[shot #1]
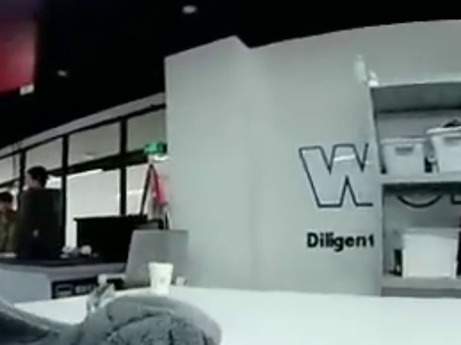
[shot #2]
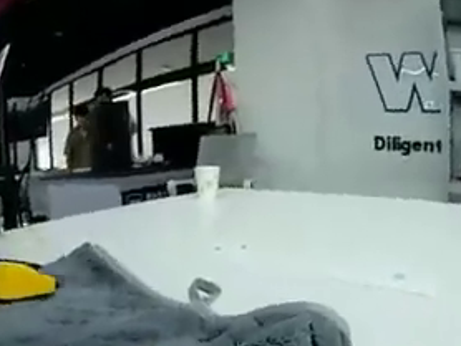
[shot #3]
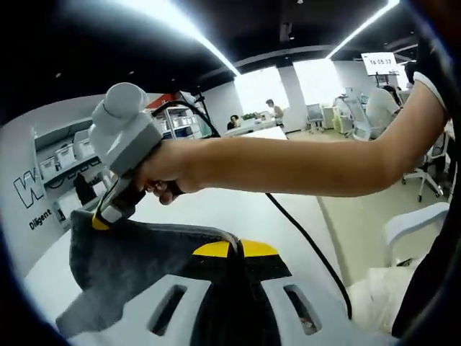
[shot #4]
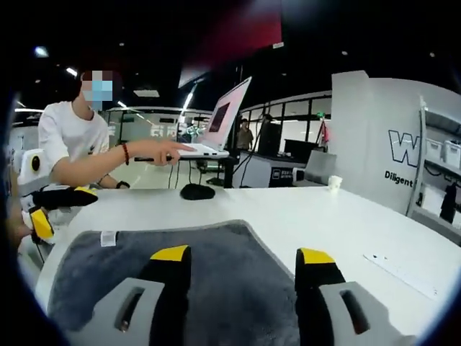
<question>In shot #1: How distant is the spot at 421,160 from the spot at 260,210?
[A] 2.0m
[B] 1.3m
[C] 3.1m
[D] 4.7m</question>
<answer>[B]</answer>
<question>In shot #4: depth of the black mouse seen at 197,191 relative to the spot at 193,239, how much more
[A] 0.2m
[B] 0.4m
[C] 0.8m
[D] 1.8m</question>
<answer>[A]</answer>
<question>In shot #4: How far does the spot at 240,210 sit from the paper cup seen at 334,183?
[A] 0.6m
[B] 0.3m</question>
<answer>[A]</answer>
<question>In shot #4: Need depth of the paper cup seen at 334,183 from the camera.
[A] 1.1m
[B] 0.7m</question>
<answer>[B]</answer>
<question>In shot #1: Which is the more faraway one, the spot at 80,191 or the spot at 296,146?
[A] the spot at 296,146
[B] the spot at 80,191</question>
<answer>[B]</answer>
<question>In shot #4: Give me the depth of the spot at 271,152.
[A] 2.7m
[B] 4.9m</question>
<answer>[A]</answer>
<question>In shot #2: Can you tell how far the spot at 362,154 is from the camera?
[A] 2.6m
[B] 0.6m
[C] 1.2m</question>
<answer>[A]</answer>
